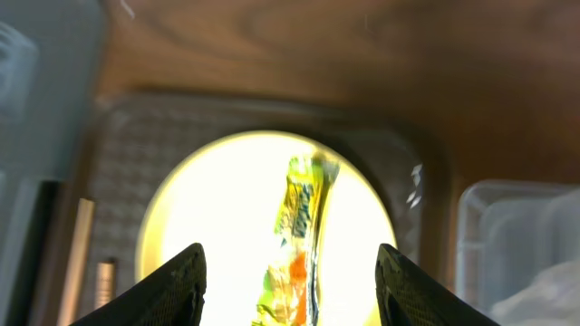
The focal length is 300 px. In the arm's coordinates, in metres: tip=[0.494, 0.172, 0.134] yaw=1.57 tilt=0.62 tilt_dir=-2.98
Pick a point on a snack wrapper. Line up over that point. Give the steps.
Snack wrapper: at (286, 302)
Where the gripper would land: (306, 239)
Gap right in the picture: about -0.014 m
Gap up in the picture: about -0.044 m
Picture right, in the arm's axes = (cos(yaw), sin(yaw)) = (cos(1.57), sin(1.57)) = (0.001, 1.000)
Picture up, in the arm's axes = (-sin(yaw), cos(yaw)) = (-1.000, 0.001)
Move = gap right * picture right + gap up * picture up = -0.014 * (0.001, 1.000) + (-0.044) * (-1.000, 0.001) = (0.044, -0.014) m
Goal = tip + move = (0.494, 0.172) + (0.044, -0.014) = (0.538, 0.158) m
Length of the move = sqrt(0.044^2 + (-0.014)^2) = 0.046 m
Lined up before moving (within 0.02 m)? 0.046 >= 0.02, so no
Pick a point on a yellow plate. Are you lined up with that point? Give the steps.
Yellow plate: at (214, 205)
Where the gripper would land: (306, 239)
Gap right in the picture: about -0.073 m
Gap up in the picture: about 0.025 m
Picture right, in the arm's axes = (cos(yaw), sin(yaw)) = (cos(1.57), sin(1.57)) = (0.001, 1.000)
Picture up, in the arm's axes = (-sin(yaw), cos(yaw)) = (-1.000, 0.001)
Move = gap right * picture right + gap up * picture up = -0.073 * (0.001, 1.000) + 0.025 * (-1.000, 0.001) = (-0.025, -0.073) m
Goal = tip + move = (0.494, 0.172) + (-0.025, -0.073) = (0.469, 0.099) m
Length of the move = sqrt((-0.025)^2 + (-0.073)^2) = 0.077 m
Lined up (within 0.02 m)? 0.077 >= 0.02, so no
